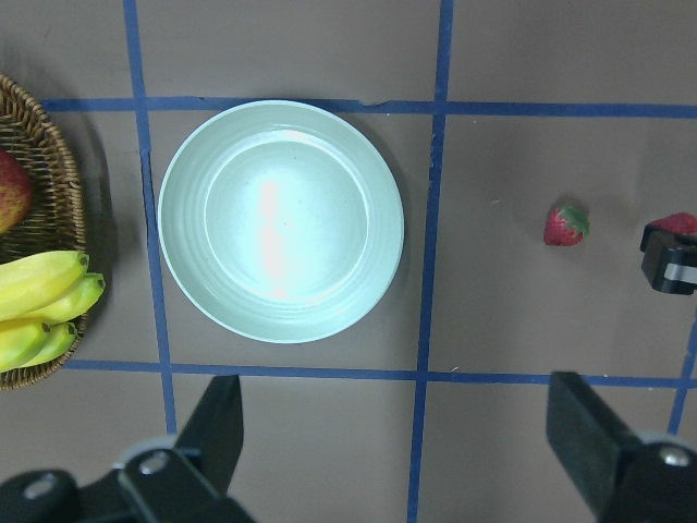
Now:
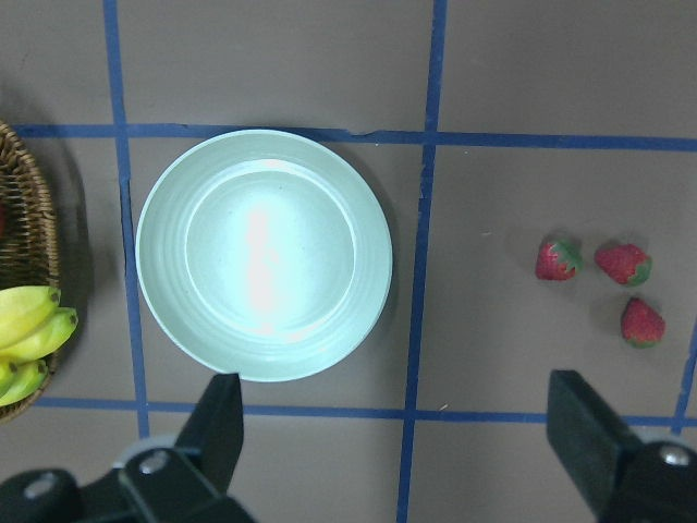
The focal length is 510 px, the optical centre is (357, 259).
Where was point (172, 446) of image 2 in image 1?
on the gripper
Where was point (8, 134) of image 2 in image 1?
[34, 107]
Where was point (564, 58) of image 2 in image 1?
[573, 25]
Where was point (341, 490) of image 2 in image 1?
[355, 448]
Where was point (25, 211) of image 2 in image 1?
[51, 183]
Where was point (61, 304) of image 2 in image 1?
[89, 269]
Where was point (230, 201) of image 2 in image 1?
[246, 170]
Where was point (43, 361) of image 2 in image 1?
[72, 323]
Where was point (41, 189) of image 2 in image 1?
[67, 159]
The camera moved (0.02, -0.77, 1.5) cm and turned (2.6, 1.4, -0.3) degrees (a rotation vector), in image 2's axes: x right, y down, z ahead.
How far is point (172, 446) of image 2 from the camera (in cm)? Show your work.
Same point in image 1: it moves with the camera, so can't triangulate
Depth ≈ 10.9 cm
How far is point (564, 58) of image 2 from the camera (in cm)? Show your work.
Same point in image 1: (573, 25)
Lens distortion: small
With the camera's turn undone = (573, 25) rotated by (-2.6, -1.4, 0.3) degrees = (556, 56)
Parallax in x = 556 − 564 = -8 px, too small to triangulate
Depth ≈ 37.3 cm
